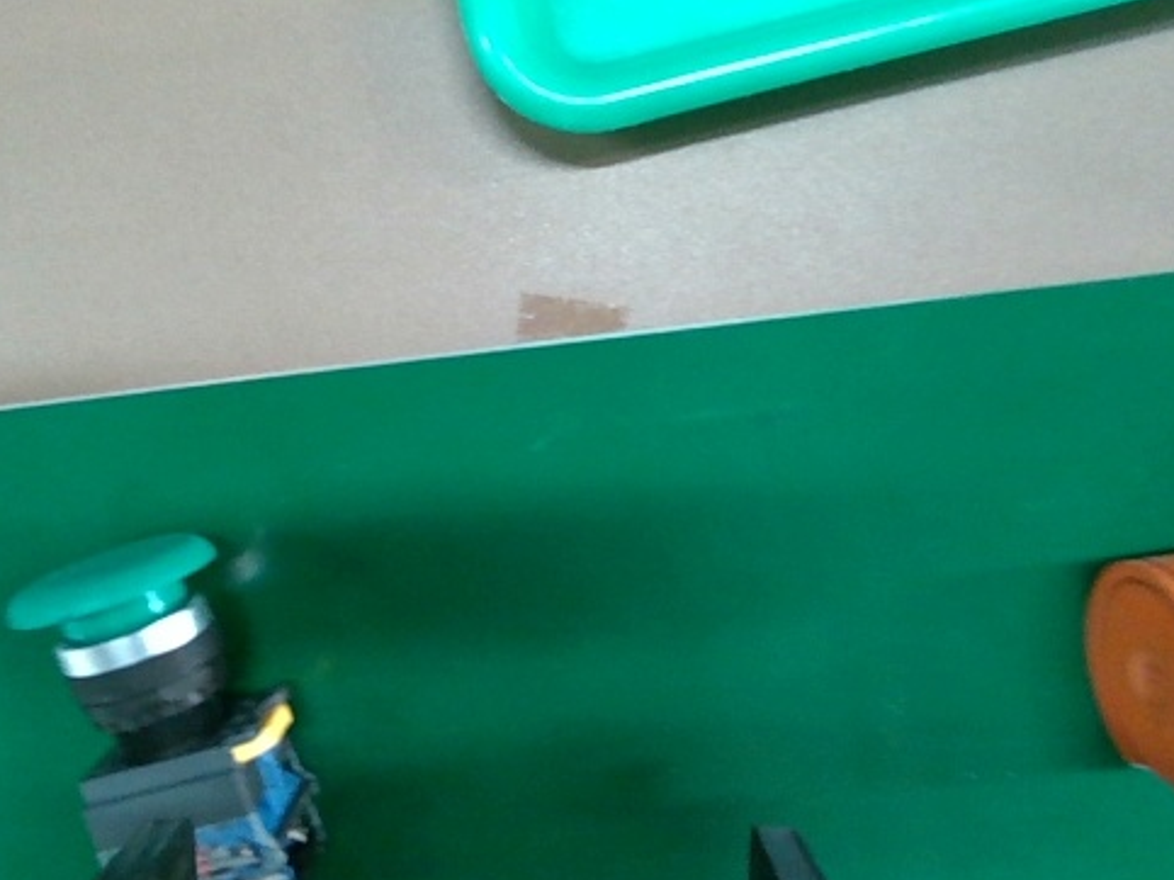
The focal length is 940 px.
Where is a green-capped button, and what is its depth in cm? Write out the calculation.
Pixel: (103, 599)
Opposite edges: (17, 628), (216, 556)
Apparent size = √((216 - 17)² + (628 - 556)²) = 212 px
Real size ≈ 4.1 cm
Depth = focal length · real size / apparent size = 940 · 4.1 / 212 = 18.2 cm
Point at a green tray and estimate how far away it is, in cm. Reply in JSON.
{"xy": [604, 23], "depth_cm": 24.2}
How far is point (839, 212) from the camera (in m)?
0.248
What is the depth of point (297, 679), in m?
0.196
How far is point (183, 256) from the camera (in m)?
0.259
